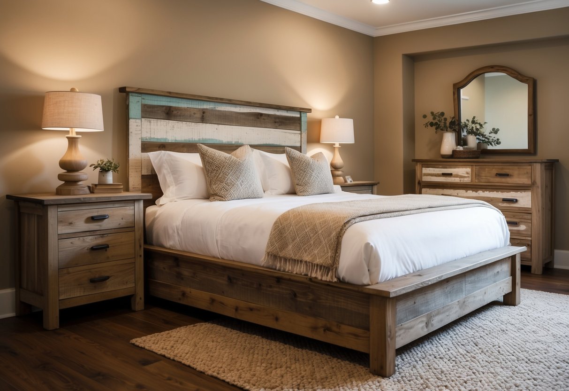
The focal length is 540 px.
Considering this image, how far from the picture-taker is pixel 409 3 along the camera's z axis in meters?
4.89

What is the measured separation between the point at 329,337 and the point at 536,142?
3.54m

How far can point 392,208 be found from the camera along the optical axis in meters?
2.79

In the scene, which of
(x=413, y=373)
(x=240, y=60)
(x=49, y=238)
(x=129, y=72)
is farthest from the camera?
(x=240, y=60)

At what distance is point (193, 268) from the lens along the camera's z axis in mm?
3164

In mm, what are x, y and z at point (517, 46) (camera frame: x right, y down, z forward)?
(2235, -1426, 5141)

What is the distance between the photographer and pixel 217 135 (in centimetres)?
420

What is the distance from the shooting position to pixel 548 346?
2678 mm

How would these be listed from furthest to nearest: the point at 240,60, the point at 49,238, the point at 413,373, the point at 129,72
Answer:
the point at 240,60
the point at 129,72
the point at 49,238
the point at 413,373

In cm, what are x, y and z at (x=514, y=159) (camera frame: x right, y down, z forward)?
(200, -31, 464)

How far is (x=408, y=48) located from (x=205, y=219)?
354cm

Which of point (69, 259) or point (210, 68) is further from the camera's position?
point (210, 68)

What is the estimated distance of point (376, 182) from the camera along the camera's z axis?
5367 millimetres

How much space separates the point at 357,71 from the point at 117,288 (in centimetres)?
362

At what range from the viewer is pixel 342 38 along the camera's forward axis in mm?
5539

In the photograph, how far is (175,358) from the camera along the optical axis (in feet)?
8.18

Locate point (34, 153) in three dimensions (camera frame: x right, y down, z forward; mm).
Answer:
(-1525, -256, 3264)

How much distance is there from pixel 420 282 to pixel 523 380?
0.57 metres

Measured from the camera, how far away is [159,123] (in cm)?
381

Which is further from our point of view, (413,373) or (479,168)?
(479,168)

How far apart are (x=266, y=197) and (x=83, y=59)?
151 cm

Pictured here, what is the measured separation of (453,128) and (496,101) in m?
0.48
